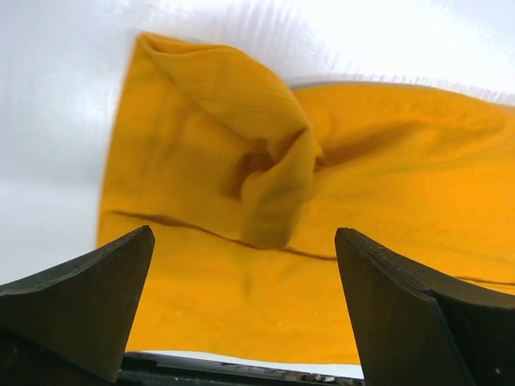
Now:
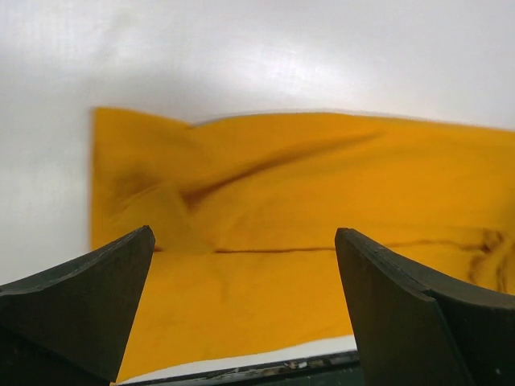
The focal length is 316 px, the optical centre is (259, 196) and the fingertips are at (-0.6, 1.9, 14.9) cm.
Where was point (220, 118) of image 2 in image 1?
[318, 81]
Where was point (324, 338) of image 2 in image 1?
[357, 365]
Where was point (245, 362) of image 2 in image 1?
[259, 364]
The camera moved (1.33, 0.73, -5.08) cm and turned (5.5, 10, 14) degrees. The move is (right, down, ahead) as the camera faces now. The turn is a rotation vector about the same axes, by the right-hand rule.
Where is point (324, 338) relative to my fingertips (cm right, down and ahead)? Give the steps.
In image 1: (357, 365)
Lens distortion: small
With the camera's turn undone = (357, 365) rotated by (-5.5, -10, -14) degrees = (344, 373)
Disparity in y = 373 - 338 = 35 px
Pixels from centre = 373 - 196 = 177 px
Depth = (focal length * move down - pixels from centre * move ahead) / disparity = (316 * 0.73 - 177 * (-5.08)) / 35 = (230.68 - (-899.16)) / 35 = 1129.84 / 35 = 32.3 cm
Right of the camera ~ 6.7 cm
Down from the camera ~ 14.7 cm
From the fingertips = (right, down, depth) - fingertips = (6.7, 14.7, 32.3) - (-0.6, 1.9, 14.9) = (7.3, 12.8, 17.4) cm
Between the fingers? no
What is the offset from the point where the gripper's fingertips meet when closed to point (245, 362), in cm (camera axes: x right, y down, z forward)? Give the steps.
In image 1: (259, 364)
Lens distortion: small
With the camera's turn undone = (259, 364) rotated by (-5.5, -10, -14) degrees = (250, 407)
Disparity in y = 407 - 362 = 45 px
Pixels from centre = 407 - 196 = 211 px
Depth = (focal length * move down - pixels from centre * move ahead) / disparity = (316 * 0.73 - 211 * (-5.08)) / 45 = (230.68 - (-1071.88)) / 45 = 1302.56 / 45 = 28.9 cm
Right of the camera = (x - centre x) * depth / focal length = (245 - 259) * 28.9 / 316 = -1.3 cm
Down from the camera = (y - centre y) * depth / focal length = (362 - 196) * 28.9 / 316 = 15.2 cm
From the fingertips = (right, down, depth) - fingertips = (-1.3, 15.2, 28.9) - (-0.6, 1.9, 14.9) = (-0.7, 13.3, 14.0) cm
Between the fingers? no
